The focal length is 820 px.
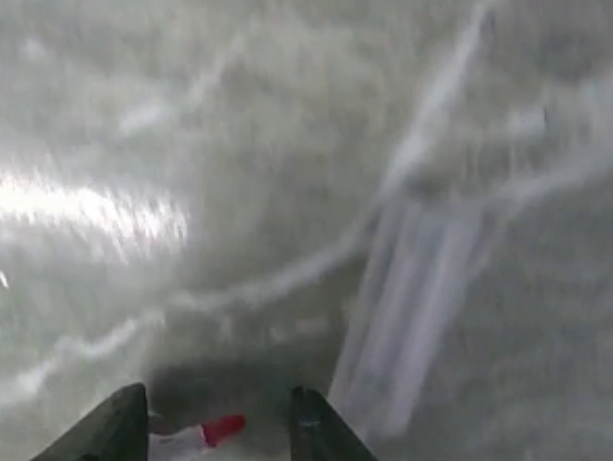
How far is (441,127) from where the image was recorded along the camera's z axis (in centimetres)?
13.0

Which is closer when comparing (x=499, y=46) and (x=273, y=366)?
(x=499, y=46)

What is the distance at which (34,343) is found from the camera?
149 millimetres

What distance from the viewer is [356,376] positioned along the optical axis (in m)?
0.146

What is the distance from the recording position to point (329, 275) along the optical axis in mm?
140

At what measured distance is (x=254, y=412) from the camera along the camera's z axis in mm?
150

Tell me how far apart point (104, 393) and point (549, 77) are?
9.5 centimetres

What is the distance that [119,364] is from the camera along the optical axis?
149mm

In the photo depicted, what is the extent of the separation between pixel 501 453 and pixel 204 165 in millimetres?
75

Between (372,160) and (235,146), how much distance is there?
2.2 centimetres

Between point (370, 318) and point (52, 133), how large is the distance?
6.2cm

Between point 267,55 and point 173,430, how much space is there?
0.237 ft

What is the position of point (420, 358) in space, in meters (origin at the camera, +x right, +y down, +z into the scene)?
(0.020, 0.022, 0.143)

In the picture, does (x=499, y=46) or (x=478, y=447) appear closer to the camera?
(x=499, y=46)

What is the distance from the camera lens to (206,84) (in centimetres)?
13.1

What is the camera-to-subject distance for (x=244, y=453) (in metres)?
0.153

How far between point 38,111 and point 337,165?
0.164ft

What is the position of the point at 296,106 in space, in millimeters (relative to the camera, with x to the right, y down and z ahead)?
(-2, -19, 131)

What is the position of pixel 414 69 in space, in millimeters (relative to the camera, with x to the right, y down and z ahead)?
(16, -24, 128)

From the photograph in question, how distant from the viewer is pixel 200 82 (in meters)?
0.131

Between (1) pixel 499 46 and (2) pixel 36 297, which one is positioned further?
(2) pixel 36 297
